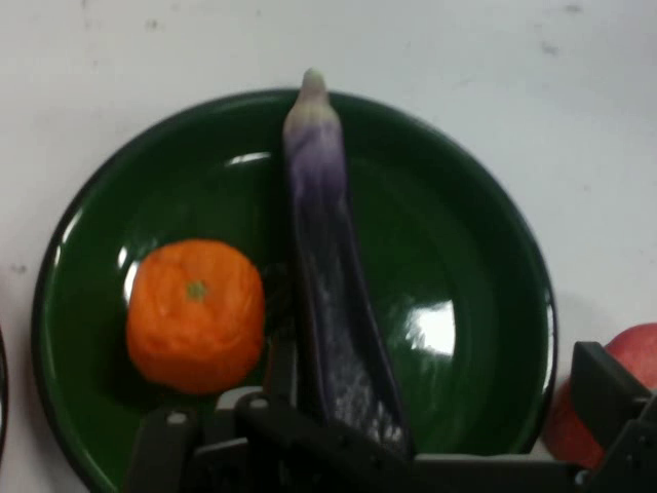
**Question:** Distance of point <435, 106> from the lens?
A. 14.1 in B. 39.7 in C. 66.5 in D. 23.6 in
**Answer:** A

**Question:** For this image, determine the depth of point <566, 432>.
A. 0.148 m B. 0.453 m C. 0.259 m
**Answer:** C

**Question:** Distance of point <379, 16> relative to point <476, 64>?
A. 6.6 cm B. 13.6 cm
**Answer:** A

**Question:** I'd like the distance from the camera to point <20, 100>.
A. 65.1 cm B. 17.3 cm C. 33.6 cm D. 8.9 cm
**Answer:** C

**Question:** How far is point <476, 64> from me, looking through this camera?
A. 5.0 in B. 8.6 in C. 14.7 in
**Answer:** C

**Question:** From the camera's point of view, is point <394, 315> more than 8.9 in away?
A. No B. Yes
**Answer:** B

